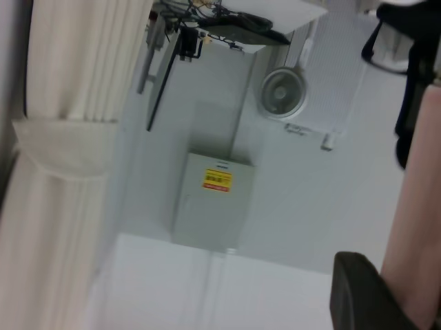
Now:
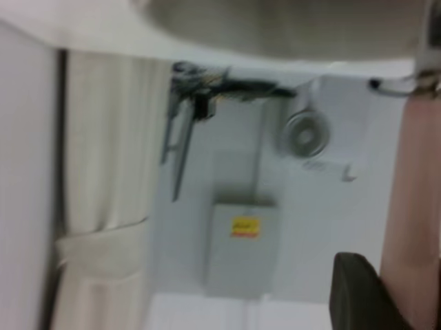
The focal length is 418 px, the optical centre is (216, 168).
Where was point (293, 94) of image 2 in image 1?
[286, 41]
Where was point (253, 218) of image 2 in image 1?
[226, 174]
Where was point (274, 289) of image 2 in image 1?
[237, 246]
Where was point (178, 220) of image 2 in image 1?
[149, 166]
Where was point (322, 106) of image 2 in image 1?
[312, 69]
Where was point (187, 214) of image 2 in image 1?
[160, 161]
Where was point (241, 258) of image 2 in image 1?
[208, 211]
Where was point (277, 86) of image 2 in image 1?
[271, 28]
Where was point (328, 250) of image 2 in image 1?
[294, 215]
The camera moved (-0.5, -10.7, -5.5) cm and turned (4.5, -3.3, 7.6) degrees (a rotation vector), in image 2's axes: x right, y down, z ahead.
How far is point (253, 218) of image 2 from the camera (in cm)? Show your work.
In image 1: (226, 174)
Lens distortion: small
Without the rotation = (226, 174) rotated by (-4.5, 3.3, -7.6) degrees = (253, 204)
Parallax in y = 204 − 218 = -14 px
Pixels from centre = 204 − 168 = 36 px
Depth = (focal length × move down − pixels from centre × move ahead) ÷ parallax = (418 × (-10.7) − 36 × (-5.5)) ÷ (-14) = (-4472.6 − (-198)) ÷ (-14) = -4274.6 ÷ (-14) = 305.3 cm
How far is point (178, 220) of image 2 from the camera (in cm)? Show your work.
In image 1: (149, 166)
Lens distortion: small
Without the rotation = (149, 166) rotated by (-4.5, 3.3, -7.6) degrees = (176, 206)
Parallax in y = 206 − 220 = -14 px
Pixels from centre = 206 − 168 = 38 px
Depth = (focal length × move down − pixels from centre × move ahead) ÷ parallax = (418 × (-10.7) − 38 × (-5.5)) ÷ (-14) = (-4472.6 − (-209)) ÷ (-14) = -4263.6 ÷ (-14) = 304.5 cm
